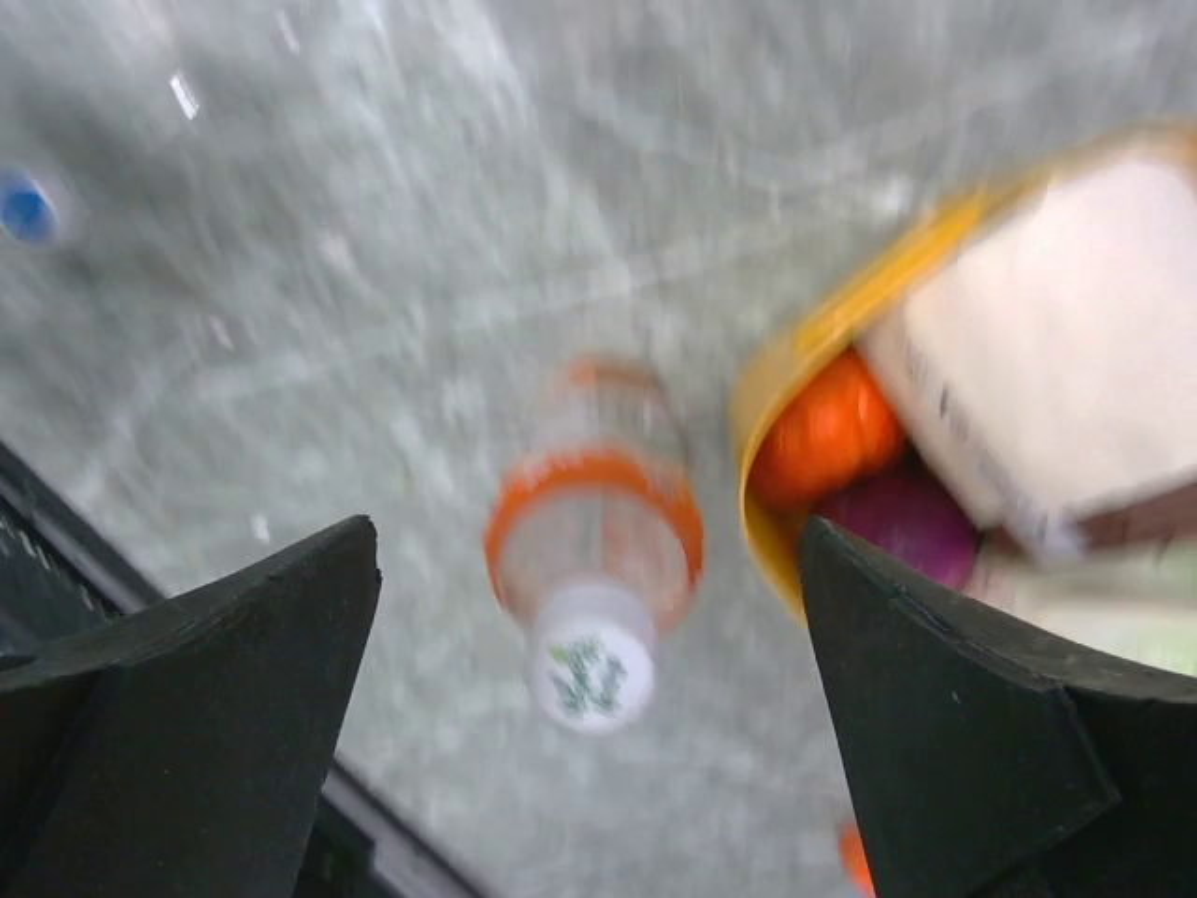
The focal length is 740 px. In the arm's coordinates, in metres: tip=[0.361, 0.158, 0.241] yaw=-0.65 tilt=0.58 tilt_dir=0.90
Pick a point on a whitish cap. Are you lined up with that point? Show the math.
Whitish cap: at (591, 678)
Spot straight below the gripper: (601, 348)
Error right in the image ≈ 0.001 m
Error up in the image ≈ -0.037 m
Image right, in the arm's axes = (cos(yaw), sin(yaw)) = (cos(-0.65), sin(-0.65)) = (0.796, -0.605)
Image up, in the arm's axes = (-sin(yaw), cos(yaw)) = (0.605, 0.796)
Move = error right × image right + error up × image up = 0.001 × (0.796, -0.605) + (-0.037) × (0.605, 0.796) = (-0.022, -0.030) m
Goal = tip + move = (0.361, 0.158) + (-0.022, -0.030) = (0.339, 0.128) m
Length of the move = √((-0.022)² + (-0.030)²) = 0.037 m
Lined up (within 0.02 m)? 0.037 ≥ 0.02, so no
